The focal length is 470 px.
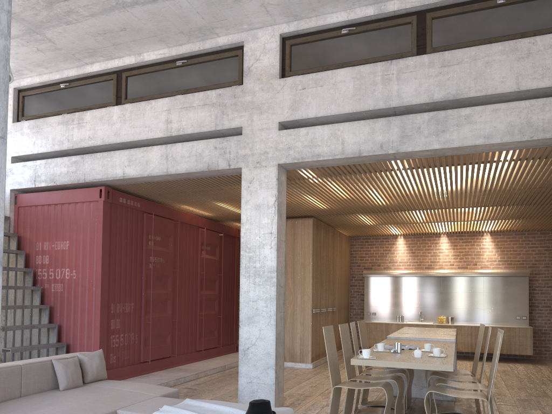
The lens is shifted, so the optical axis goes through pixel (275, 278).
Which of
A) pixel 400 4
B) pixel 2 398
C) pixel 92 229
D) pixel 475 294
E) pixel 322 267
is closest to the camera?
pixel 2 398

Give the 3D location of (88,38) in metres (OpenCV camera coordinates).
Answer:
(-2.65, -3.39, 6.68)

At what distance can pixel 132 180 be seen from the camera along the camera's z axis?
7208 millimetres

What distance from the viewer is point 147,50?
22.9ft

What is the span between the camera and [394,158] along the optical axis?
5.90 meters

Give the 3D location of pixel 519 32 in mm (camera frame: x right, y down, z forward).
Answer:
(2737, -2762, 5316)

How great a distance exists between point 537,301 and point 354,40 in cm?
900

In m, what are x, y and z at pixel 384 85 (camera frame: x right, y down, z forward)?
(1.32, -2.33, 5.73)

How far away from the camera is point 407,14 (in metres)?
5.76

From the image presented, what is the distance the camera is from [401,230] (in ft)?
40.2

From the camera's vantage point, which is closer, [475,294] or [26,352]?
[26,352]

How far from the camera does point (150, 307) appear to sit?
335 inches

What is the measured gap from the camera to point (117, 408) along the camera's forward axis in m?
4.46

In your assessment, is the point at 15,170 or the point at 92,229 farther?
the point at 15,170

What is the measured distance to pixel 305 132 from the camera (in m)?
6.08

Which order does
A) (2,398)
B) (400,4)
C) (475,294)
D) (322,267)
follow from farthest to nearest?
(475,294)
(322,267)
(400,4)
(2,398)

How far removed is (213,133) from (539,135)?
13.5ft

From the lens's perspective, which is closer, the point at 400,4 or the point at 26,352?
the point at 400,4

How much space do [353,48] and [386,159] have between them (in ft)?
4.86

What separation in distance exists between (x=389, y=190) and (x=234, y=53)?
3.13 metres

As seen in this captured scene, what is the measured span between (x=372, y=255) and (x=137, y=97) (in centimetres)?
829

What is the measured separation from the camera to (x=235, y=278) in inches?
462

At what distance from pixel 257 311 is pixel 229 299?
17.5 ft
